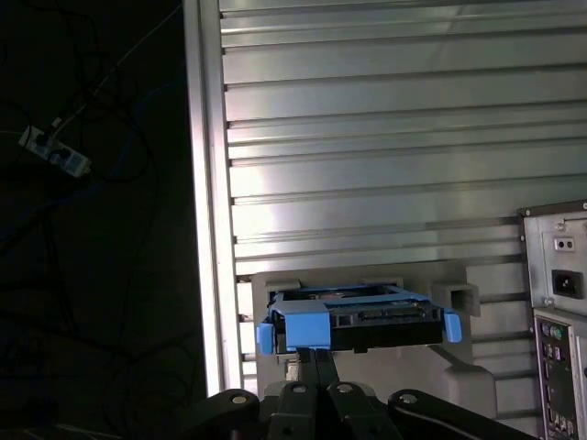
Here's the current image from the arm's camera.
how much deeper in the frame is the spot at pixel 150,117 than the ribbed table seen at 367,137 83cm
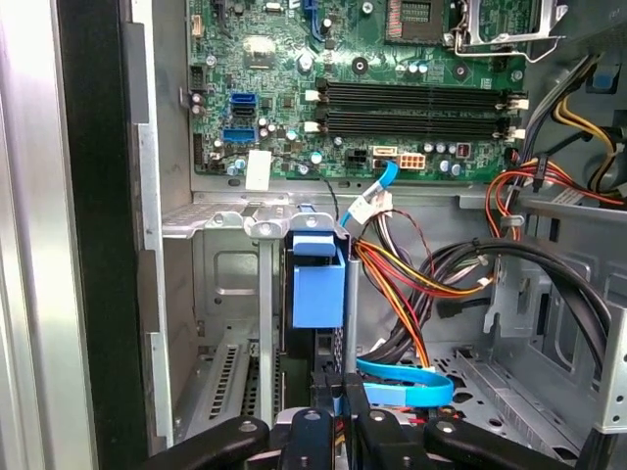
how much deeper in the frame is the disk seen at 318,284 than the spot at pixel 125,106 3cm
